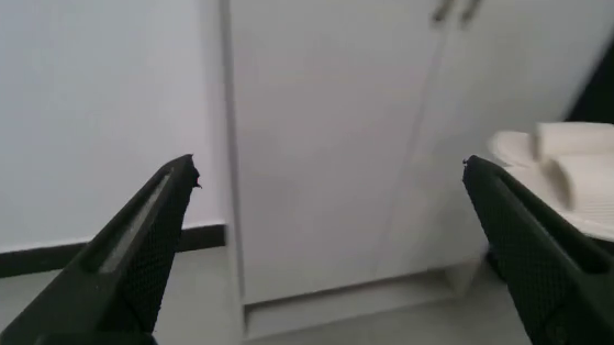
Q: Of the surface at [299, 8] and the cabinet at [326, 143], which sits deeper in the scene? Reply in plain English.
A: Between the cabinet at [326, 143] and the surface at [299, 8], the one that lies farther from the camera is the cabinet at [326, 143].
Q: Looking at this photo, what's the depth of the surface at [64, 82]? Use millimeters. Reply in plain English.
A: The estimated depth of the surface at [64, 82] from the camera is 485mm.
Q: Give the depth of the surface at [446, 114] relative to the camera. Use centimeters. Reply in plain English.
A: From the viewpoint of this photo, the surface at [446, 114] is 40.7cm away.
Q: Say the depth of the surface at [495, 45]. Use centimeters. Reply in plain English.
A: The camera sees the surface at [495, 45] at a depth of 37.1cm.
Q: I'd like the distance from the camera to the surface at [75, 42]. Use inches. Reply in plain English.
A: The surface at [75, 42] appears at a camera distance of 18.2in.
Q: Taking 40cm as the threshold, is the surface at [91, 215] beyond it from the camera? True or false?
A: true
